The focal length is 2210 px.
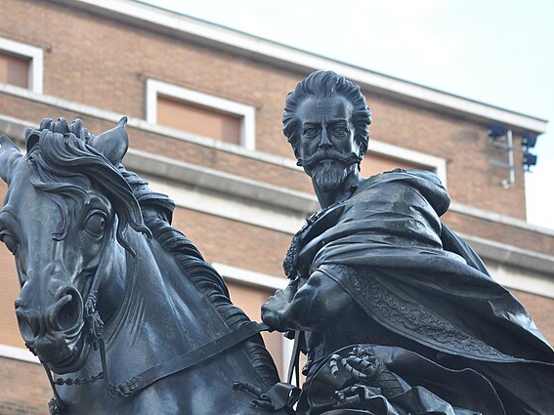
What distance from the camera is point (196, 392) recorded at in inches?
396

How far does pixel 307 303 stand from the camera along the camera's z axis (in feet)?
33.4

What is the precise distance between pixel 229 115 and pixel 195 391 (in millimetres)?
38312

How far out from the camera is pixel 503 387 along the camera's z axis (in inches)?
409

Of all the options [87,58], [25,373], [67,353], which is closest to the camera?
[67,353]

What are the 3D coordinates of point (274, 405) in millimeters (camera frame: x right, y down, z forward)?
(-13, 906, 10109)

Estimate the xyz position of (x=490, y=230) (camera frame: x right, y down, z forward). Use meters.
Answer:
(4.77, 0.52, 49.42)

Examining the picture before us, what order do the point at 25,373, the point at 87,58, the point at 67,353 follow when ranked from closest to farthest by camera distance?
the point at 67,353
the point at 25,373
the point at 87,58

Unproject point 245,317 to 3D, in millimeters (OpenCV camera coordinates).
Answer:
(-149, 525, 10523)

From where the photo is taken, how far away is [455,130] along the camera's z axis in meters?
52.1

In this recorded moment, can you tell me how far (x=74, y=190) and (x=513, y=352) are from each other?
2.27 metres

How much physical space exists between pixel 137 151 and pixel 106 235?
3281 centimetres

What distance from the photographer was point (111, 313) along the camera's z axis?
32.9 ft

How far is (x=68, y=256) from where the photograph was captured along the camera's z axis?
965 cm

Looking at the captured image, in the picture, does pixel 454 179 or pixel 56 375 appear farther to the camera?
pixel 454 179

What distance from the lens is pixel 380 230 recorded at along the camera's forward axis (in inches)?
407

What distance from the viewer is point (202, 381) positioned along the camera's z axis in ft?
33.2

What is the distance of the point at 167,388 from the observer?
9.95m

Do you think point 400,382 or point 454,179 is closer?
point 400,382

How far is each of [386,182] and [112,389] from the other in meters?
1.76

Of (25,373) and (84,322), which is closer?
(84,322)

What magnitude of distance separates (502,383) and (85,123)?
31.5 metres

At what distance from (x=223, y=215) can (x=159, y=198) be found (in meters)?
33.5
